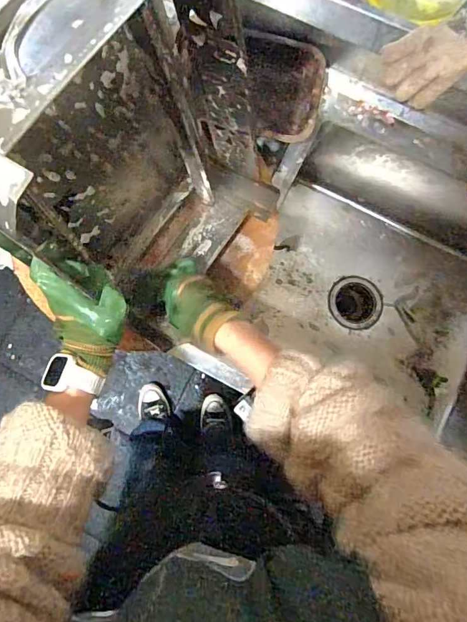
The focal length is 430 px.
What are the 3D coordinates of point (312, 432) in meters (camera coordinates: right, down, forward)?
(0.065, 0.102, 0.413)

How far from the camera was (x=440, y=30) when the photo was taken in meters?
0.605

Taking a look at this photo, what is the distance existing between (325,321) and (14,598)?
73.1cm

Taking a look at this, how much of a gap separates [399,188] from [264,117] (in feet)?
1.048

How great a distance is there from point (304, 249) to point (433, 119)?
1.110 ft

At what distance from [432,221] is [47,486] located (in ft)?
2.731

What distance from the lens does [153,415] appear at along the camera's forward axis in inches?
51.06

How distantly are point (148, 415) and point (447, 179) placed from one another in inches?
38.18

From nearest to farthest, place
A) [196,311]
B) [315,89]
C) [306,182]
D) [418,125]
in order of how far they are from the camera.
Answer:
[196,311], [315,89], [418,125], [306,182]

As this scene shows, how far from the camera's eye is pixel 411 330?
37.71 inches

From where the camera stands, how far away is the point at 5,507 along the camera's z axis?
1.189 feet

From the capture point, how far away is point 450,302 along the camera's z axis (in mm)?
952

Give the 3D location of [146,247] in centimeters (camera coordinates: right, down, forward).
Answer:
(-13.5, -10.2, 63.8)

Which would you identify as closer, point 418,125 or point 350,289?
point 418,125

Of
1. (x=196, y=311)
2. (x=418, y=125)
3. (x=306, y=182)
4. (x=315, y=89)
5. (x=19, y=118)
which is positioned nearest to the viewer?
(x=19, y=118)

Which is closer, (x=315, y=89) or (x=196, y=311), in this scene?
(x=196, y=311)

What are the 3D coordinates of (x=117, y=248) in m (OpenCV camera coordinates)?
(-0.168, -0.093, 0.592)

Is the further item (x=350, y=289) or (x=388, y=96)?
(x=350, y=289)

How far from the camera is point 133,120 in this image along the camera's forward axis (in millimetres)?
483

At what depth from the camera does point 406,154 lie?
738 millimetres

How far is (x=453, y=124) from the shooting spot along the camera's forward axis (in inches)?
28.60

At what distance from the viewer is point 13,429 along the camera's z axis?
399 millimetres

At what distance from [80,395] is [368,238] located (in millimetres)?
733
